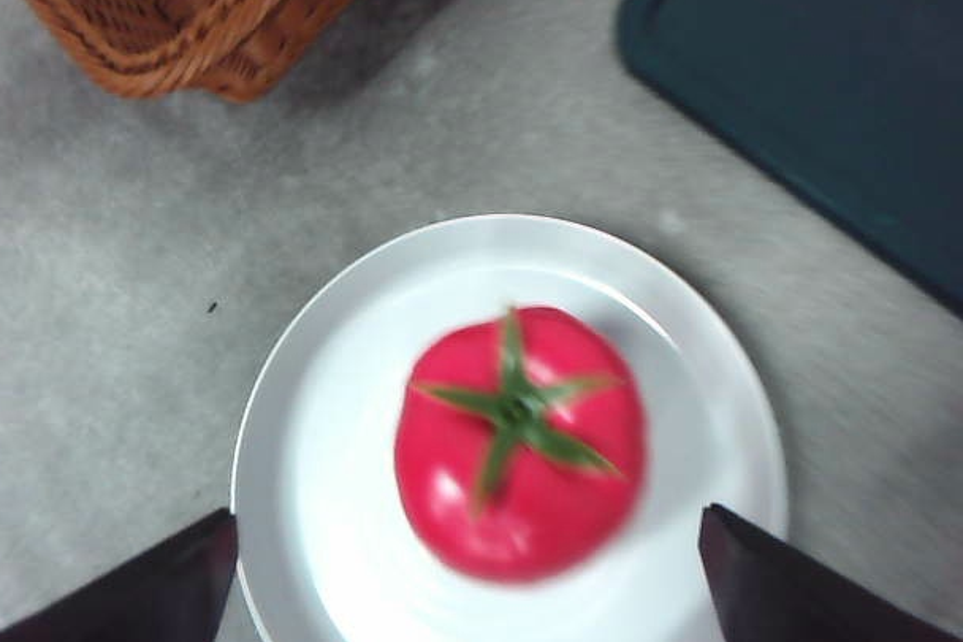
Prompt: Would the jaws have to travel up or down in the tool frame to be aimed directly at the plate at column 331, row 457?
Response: down

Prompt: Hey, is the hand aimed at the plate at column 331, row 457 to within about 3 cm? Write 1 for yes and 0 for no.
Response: 0

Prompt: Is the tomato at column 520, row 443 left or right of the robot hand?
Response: right

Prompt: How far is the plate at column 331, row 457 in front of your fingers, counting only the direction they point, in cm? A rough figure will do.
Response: 13 cm

